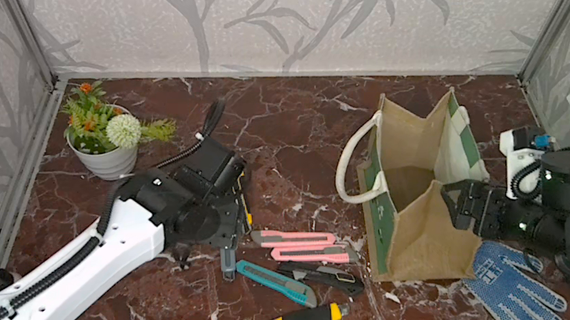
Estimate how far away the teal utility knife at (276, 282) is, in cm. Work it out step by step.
Opposite edges: (235, 265), (317, 300)
Actual span ≈ 16.0 cm
Span in the image = √((317 − 235)² + (300 − 265)²) = 89 px
Focal length ≈ 500 px
Depth = focal length × actual span ÷ span in the image = 500 × 16.0 ÷ 89 = 89.9 cm
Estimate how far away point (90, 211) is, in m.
1.002
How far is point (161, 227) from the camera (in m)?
0.529
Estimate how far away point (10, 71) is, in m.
1.115
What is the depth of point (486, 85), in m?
1.220
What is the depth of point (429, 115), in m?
0.859
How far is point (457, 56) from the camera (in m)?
1.247
